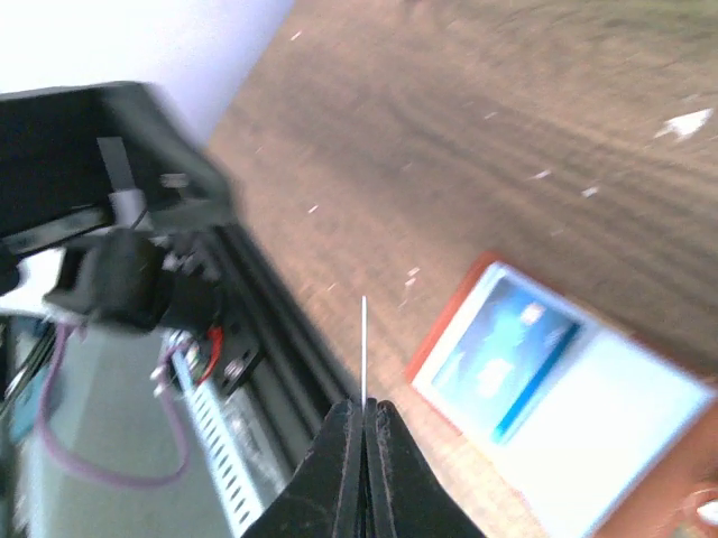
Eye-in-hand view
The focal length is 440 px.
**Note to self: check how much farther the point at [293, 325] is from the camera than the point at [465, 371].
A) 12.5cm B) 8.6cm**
A

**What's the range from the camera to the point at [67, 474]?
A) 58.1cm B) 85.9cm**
A

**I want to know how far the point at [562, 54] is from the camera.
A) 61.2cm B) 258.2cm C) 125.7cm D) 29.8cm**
D

